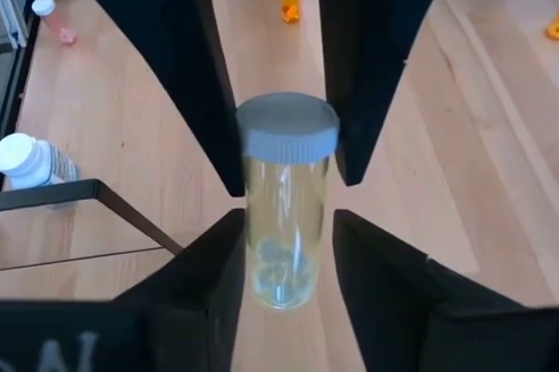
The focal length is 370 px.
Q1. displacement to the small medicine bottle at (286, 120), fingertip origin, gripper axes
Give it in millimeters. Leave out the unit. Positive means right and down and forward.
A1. (-3, -35, -11)

